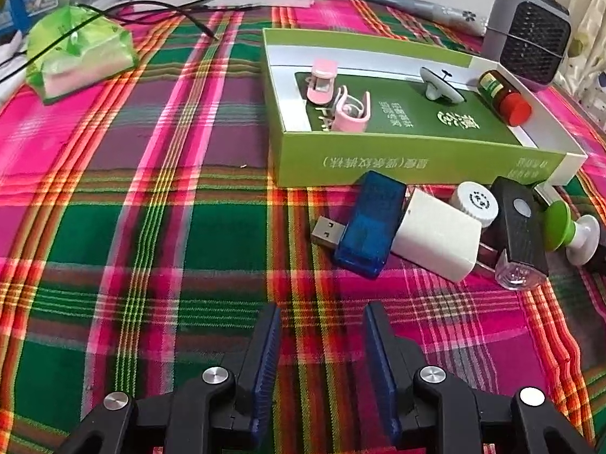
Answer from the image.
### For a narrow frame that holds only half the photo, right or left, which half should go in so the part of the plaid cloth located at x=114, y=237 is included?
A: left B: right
A

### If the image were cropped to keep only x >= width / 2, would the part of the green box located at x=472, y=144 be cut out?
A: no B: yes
A

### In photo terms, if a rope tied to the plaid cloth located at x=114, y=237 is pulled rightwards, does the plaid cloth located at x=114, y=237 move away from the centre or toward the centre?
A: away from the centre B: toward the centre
B

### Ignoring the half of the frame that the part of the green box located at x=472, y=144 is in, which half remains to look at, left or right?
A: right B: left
B

